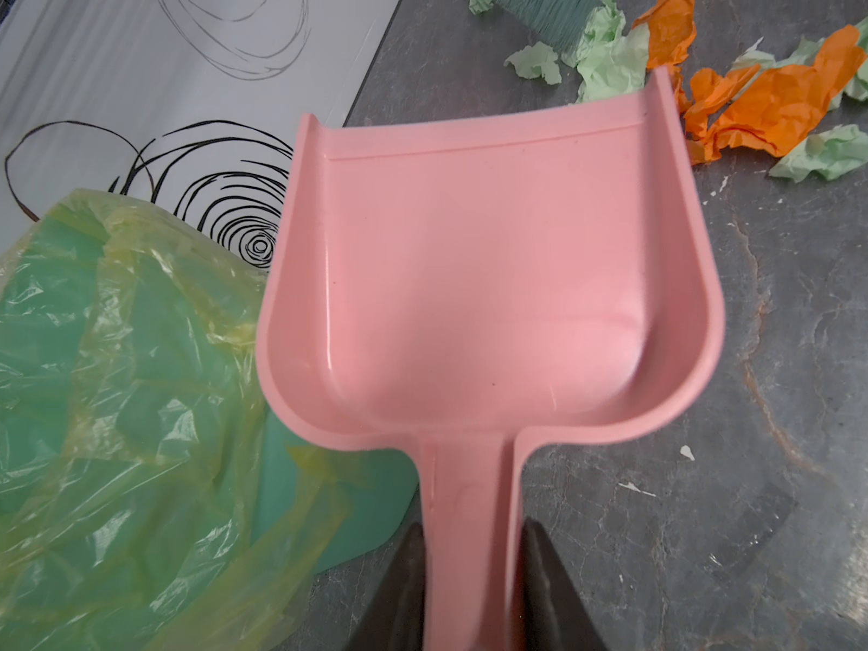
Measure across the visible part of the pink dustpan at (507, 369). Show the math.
Actual size ≈ 12.6 cm
Opposite edges: (269, 401), (721, 341)
Apparent size = √((721 − 269)² + (401 − 341)²) = 456 px
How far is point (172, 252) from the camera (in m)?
0.153
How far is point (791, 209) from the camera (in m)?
0.277
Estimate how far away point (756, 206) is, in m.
0.288
